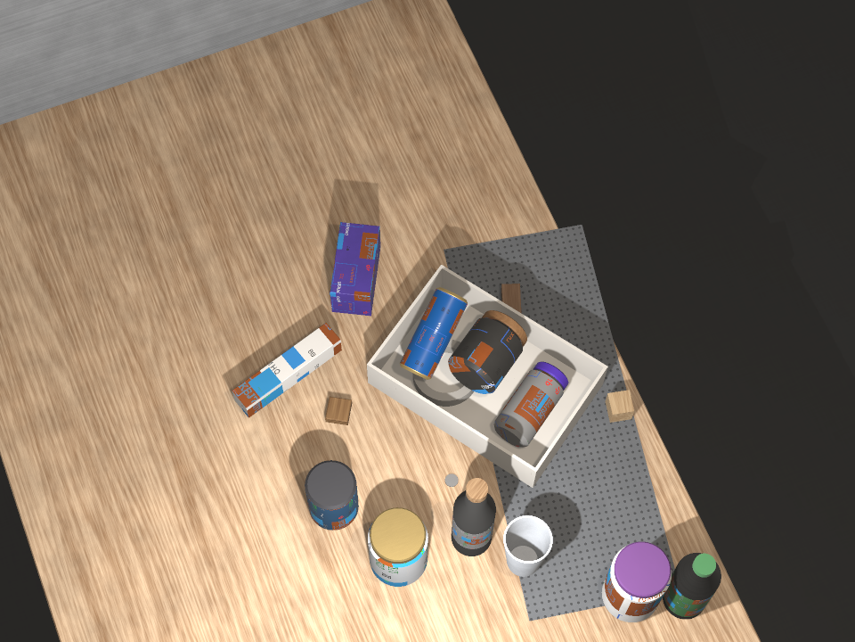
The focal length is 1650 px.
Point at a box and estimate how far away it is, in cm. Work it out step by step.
Location: (287, 370)
Opposite edges: (239, 405), (335, 334)
Size in pixels = sqrt((335 - 239)^2 + (405 - 334)^2) = 119 px
Real size ≈ 18.2 cm
Depth = focal length * real size / size in pixels = 1650 * 18.2 / 119 = 252.4 cm
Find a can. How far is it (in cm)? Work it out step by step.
Location: (434, 333)
Opposite edges: (414, 373), (453, 293)
Size in pixels = sqrt((453 - 414)^2 + (373 - 293)^2) = 89 px
Real size ≈ 13.3 cm
Depth = focal length * real size / size in pixels = 1650 * 13.3 / 89 = 246.6 cm
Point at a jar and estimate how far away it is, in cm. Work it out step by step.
Location: (398, 547)
Opposite edges: (369, 547), (427, 547)
Size in pixels = 427 - 369 = 58 px
Real size ≈ 8.1 cm
Depth = focal length * real size / size in pixels = 1650 * 8.1 / 58 = 230.4 cm
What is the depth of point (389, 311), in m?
2.575
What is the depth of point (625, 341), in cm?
322.0
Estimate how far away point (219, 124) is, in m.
2.707
